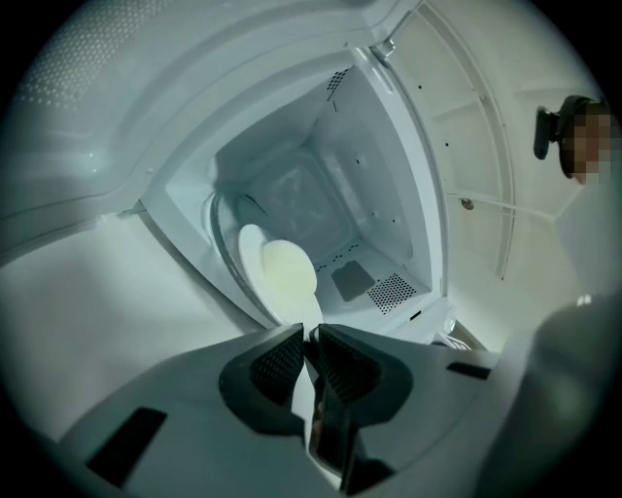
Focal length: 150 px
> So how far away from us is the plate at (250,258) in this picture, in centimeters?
13.2
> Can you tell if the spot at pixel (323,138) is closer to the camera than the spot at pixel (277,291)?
no
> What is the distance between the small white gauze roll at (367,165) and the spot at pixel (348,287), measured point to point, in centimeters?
no small white gauze roll in this image
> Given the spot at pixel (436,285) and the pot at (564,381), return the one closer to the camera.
pot not visible
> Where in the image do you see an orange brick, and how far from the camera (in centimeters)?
orange brick not found
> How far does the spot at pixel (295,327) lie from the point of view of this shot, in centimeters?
10.0
